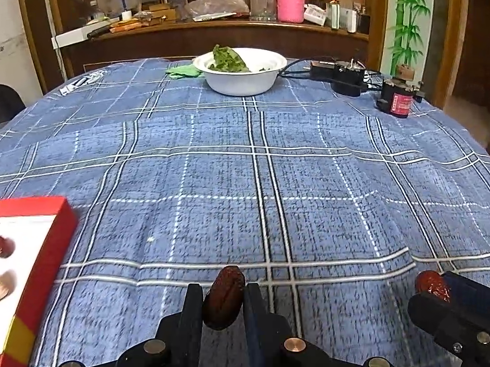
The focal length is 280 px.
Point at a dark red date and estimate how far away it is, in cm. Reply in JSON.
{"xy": [223, 302], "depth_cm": 11.1}
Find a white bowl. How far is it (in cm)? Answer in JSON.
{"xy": [241, 82], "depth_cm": 36.6}
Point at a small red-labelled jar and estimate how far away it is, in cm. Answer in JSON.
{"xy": [399, 99], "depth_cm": 33.4}
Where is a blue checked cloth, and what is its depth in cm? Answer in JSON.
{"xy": [260, 183], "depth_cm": 24.6}
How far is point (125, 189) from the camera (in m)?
0.250
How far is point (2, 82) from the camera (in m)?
0.984
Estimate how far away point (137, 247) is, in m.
0.201
